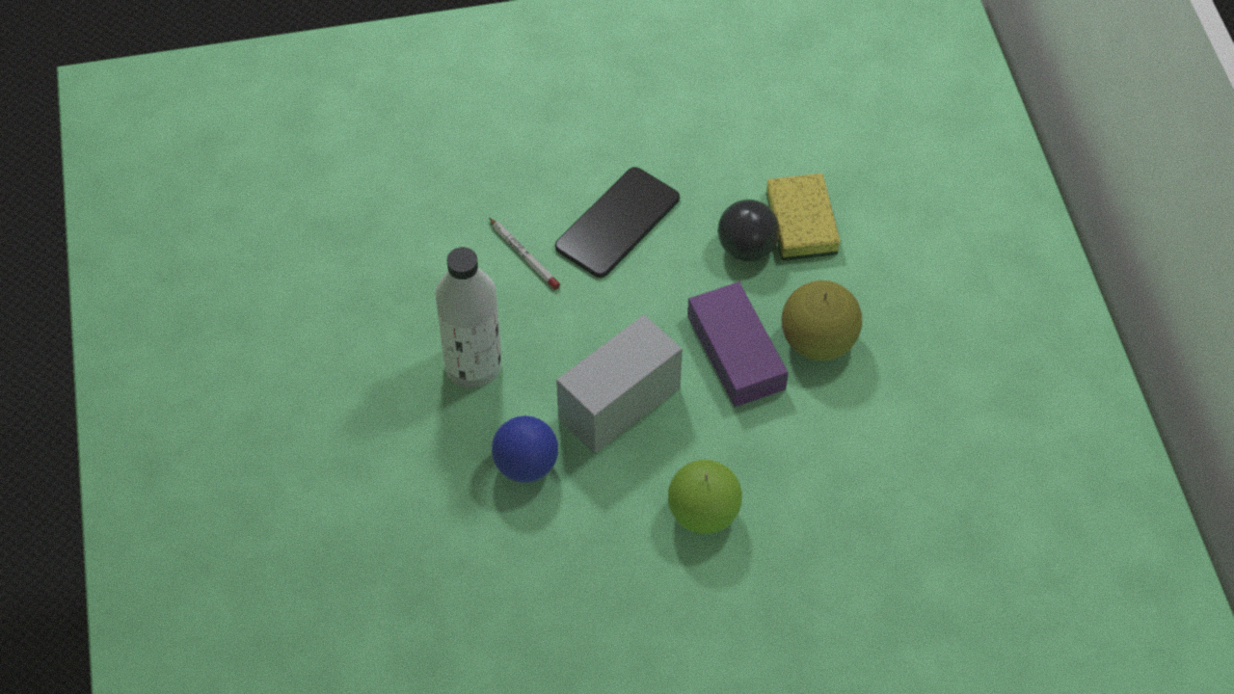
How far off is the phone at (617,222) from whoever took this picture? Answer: About 2.16 m.
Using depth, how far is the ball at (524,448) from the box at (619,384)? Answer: About 0.11 m.
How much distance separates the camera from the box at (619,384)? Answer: About 1.97 m.
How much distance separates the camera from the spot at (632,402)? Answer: About 1.99 m.
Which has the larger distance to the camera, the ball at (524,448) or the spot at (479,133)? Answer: The spot at (479,133).
